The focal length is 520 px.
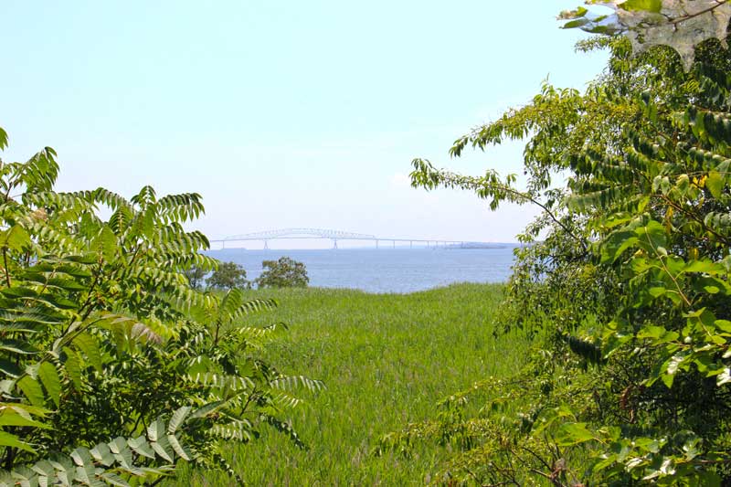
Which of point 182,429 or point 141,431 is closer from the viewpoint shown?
point 182,429

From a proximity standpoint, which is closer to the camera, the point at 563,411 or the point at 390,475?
the point at 563,411

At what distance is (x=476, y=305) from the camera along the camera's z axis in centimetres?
1739

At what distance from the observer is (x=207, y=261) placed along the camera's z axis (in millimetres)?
3482

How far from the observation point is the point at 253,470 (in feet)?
16.8

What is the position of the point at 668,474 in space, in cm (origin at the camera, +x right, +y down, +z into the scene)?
(108, 82, 185)

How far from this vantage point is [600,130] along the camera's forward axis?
189 inches

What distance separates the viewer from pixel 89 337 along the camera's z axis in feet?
6.46

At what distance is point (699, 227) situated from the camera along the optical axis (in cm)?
262

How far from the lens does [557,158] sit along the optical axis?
4.94 m

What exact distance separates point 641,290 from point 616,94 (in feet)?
12.8

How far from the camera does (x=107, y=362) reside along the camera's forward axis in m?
3.22

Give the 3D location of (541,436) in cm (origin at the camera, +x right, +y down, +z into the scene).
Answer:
(181, 198, 534)

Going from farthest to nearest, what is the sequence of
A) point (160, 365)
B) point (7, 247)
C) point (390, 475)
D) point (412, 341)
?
1. point (412, 341)
2. point (390, 475)
3. point (160, 365)
4. point (7, 247)

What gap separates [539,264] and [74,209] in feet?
14.0

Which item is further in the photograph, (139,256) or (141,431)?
(141,431)

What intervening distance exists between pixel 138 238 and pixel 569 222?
3902 millimetres

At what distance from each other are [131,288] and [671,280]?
2775 millimetres

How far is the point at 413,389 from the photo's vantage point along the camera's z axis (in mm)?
8008

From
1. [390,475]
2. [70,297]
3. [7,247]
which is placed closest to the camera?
[7,247]

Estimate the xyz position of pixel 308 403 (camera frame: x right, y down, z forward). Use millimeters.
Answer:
(-811, 2270, 7371)

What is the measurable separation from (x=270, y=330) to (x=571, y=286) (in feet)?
9.54

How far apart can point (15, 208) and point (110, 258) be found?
124 centimetres
